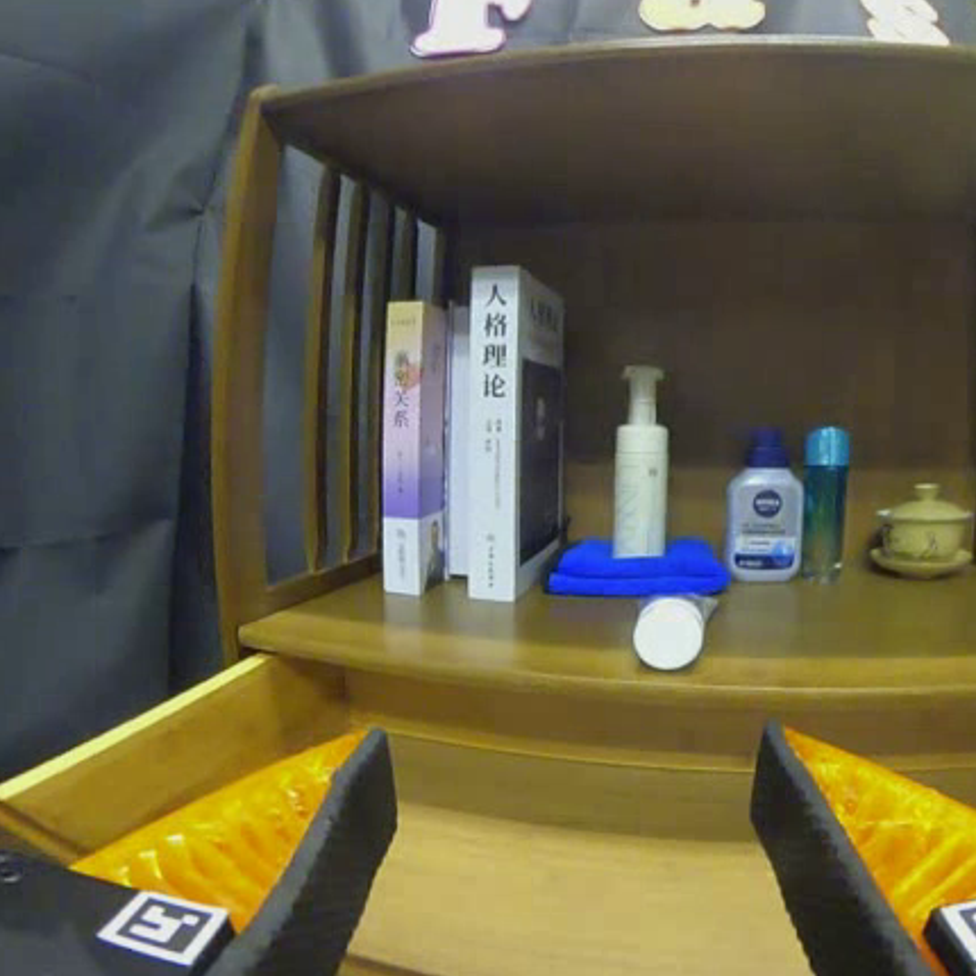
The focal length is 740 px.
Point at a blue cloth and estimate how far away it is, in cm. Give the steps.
Location: (593, 573)
Opposite edges: (549, 570), (722, 566)
Span in the image = √((722 - 549)² + (570 - 566)²) = 173 px
Actual span ≈ 13.2 cm
Depth = focal length × actual span / span in the image = 740 × 13.2 / 173 = 56.5 cm
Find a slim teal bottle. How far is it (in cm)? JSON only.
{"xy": [825, 482], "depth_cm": 59.3}
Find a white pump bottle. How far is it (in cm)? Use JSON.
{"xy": [643, 441], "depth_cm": 61.6}
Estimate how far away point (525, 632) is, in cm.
45.3
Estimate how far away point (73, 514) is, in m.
0.784
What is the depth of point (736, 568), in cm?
59.8
